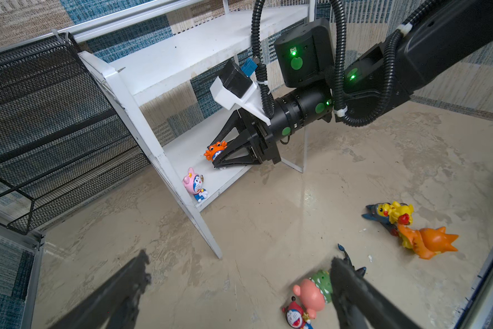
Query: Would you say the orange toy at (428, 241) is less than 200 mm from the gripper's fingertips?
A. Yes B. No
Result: B
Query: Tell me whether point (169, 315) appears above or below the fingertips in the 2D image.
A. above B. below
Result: B
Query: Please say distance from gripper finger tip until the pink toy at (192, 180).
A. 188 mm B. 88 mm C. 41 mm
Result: A
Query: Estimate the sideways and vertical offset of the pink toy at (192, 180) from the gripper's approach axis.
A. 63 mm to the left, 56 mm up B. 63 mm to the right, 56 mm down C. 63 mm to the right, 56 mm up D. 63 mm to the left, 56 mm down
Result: D
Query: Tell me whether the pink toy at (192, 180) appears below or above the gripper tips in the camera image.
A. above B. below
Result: A
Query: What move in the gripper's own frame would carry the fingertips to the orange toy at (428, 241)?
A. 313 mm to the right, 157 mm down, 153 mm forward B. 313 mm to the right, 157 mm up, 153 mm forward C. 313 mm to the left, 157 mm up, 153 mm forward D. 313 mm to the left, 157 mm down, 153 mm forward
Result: A
